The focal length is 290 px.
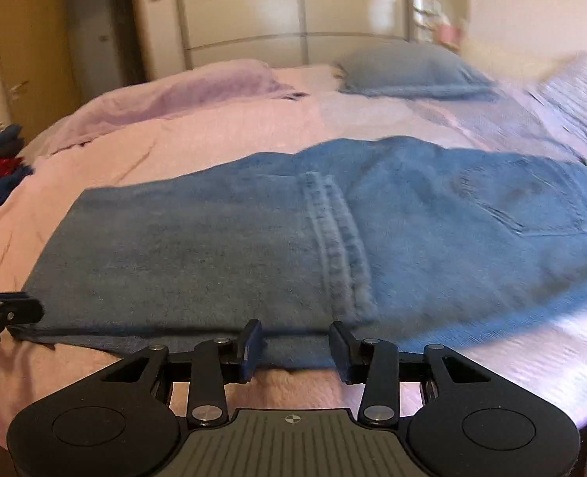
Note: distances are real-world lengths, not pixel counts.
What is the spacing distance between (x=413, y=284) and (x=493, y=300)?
2.09 inches

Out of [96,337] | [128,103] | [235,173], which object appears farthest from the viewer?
[128,103]

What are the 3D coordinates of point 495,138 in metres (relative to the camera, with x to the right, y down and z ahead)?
(0.383, -0.198, 0.436)

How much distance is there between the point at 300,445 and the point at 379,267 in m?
0.15

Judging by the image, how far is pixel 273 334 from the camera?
0.15 m

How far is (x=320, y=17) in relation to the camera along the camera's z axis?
1.76m

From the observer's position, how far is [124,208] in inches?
9.76

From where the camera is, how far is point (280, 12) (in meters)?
1.72

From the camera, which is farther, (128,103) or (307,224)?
(128,103)

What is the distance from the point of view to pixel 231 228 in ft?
0.72

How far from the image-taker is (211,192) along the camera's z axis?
0.26m

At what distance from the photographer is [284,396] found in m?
0.12

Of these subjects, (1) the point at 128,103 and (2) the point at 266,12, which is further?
(2) the point at 266,12

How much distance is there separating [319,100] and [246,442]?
0.71 meters

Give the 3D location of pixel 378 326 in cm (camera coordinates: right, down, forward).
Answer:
(4.6, 4.7, 14.8)

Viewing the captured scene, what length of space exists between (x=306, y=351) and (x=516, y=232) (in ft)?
0.59

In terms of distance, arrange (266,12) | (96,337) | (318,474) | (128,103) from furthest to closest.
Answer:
1. (266,12)
2. (128,103)
3. (96,337)
4. (318,474)

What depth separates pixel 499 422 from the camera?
4.2cm

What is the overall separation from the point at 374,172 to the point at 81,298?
0.861 feet

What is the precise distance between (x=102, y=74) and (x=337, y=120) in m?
3.42

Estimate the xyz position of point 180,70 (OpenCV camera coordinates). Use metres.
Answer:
(-0.878, -1.340, 1.908)

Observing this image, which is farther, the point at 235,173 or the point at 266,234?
the point at 235,173

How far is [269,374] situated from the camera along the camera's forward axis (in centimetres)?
13.7
